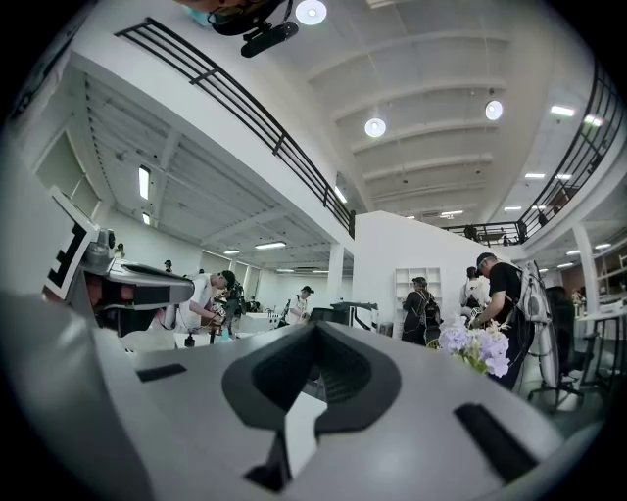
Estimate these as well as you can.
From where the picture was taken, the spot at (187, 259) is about 522.8 centimetres away.
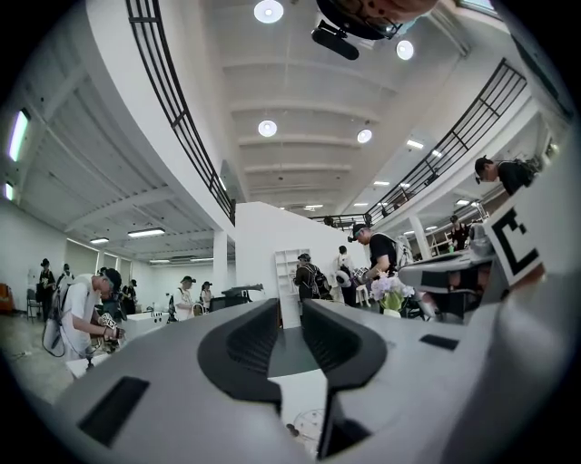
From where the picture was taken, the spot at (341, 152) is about 615.1 centimetres away.
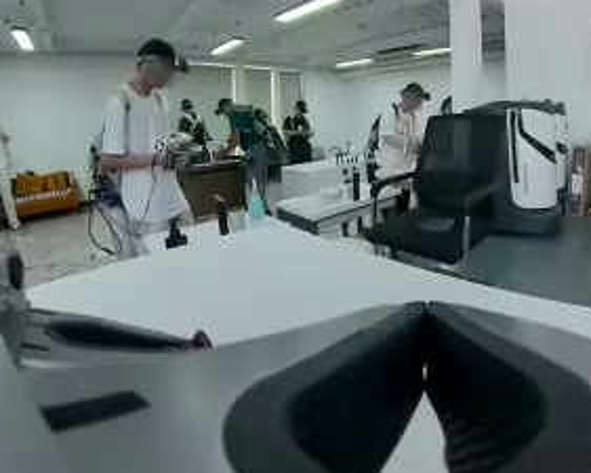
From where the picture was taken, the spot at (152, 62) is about 153.9 centimetres away.
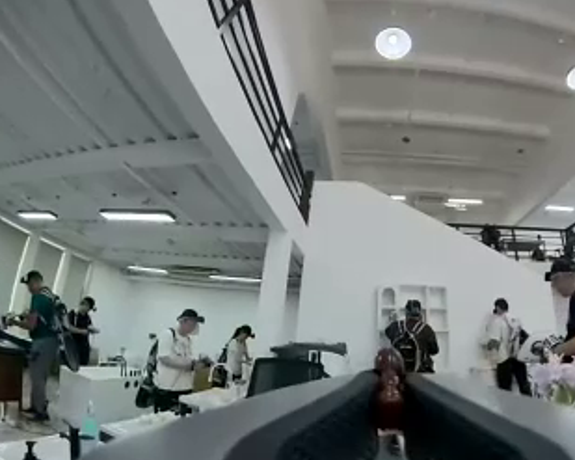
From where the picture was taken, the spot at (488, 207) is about 829.6 centimetres away.
